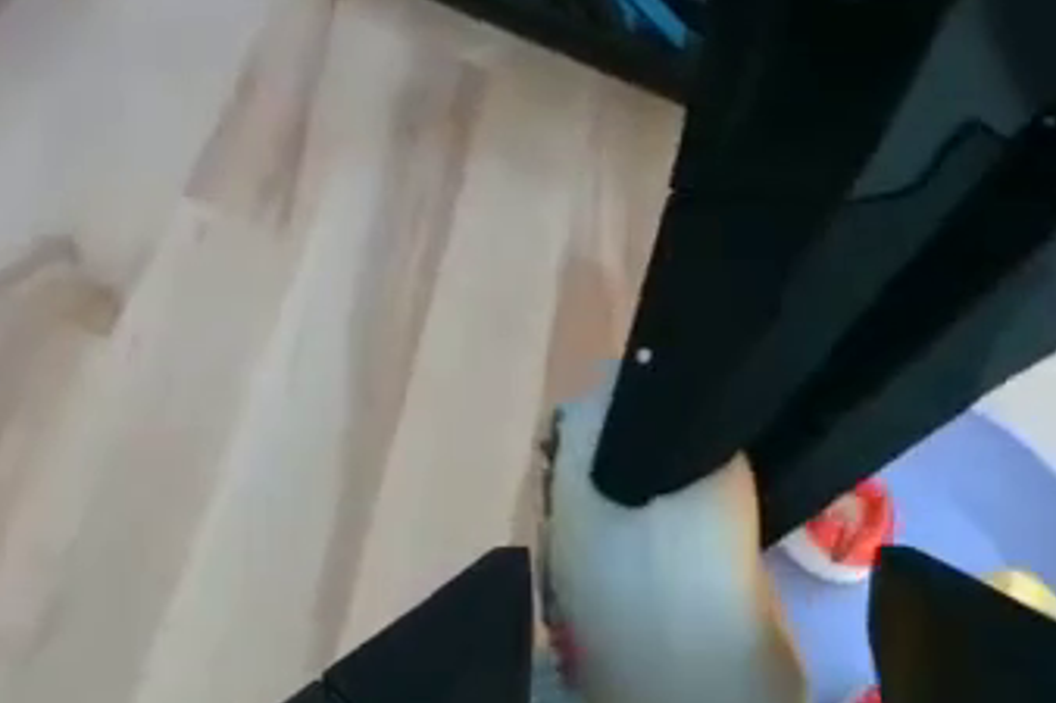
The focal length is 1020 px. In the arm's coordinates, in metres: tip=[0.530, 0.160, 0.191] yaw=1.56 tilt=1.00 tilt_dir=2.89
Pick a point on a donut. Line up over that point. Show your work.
Donut: pixel (676, 651)
Spot straight below the gripper: (726, 606)
Error right in the image: about -0.005 m
Error up in the image: about -0.006 m
Image right, in the arm's axes = (cos(yaw), sin(yaw)) = (cos(1.56), sin(1.56)) = (0.011, 1.000)
Image up, in the arm's axes = (-sin(yaw), cos(yaw)) = (-1.000, 0.011)
Move = error right * image right + error up * image up = -0.005 * (0.011, 1.000) + (-0.006) * (-1.000, 0.011) = (0.006, -0.005) m
New position = tip + move = (0.530, 0.160) + (0.006, -0.005) = (0.536, 0.155) m
Distance to move = sqrt(0.006^2 + (-0.005)^2) = 0.008 m
Lined up before moving (within 0.02 m)? 0.008 < 0.02, so yes
